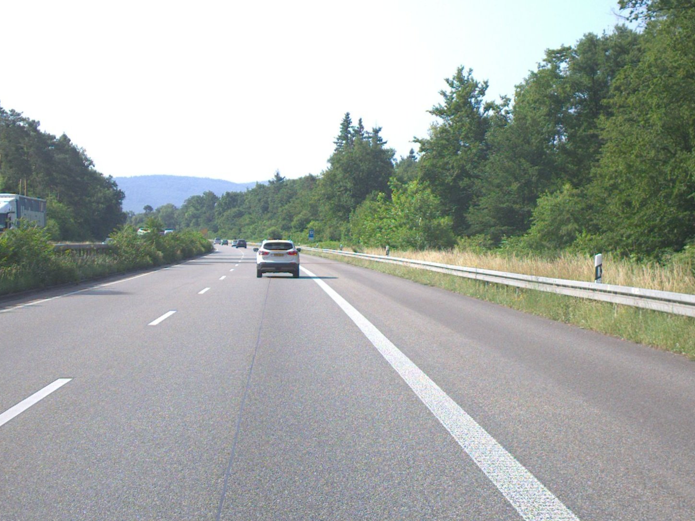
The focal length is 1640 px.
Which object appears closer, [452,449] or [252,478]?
[252,478]

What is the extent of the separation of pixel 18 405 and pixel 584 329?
1460 cm

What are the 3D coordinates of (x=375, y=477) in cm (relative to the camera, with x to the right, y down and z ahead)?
(18, 136, 1038)

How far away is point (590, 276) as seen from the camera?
3526 centimetres

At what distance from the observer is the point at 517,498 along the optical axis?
960cm

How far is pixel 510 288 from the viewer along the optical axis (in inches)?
1710

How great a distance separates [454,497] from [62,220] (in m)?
46.1

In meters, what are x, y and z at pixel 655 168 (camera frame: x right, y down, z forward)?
(13.01, -3.86, 69.59)

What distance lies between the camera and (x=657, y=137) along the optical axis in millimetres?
69858

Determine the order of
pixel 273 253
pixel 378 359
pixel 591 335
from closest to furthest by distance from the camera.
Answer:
pixel 378 359, pixel 591 335, pixel 273 253

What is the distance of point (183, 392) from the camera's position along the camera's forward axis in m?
16.0

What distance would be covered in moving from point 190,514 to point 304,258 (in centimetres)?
5786

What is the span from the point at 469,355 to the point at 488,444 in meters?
9.16

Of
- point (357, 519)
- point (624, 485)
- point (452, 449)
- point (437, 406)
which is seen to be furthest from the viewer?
point (437, 406)

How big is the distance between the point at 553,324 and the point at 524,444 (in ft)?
55.3

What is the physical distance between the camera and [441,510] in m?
9.21

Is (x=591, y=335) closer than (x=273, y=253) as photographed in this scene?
Yes

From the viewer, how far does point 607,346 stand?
911 inches

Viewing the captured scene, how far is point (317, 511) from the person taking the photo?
9.12 m

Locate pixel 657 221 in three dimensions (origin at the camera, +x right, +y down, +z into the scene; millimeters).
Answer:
(13125, -1633, 69895)

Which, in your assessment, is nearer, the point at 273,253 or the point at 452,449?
the point at 452,449

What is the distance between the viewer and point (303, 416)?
13.9 metres

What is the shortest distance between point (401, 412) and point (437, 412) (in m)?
0.32
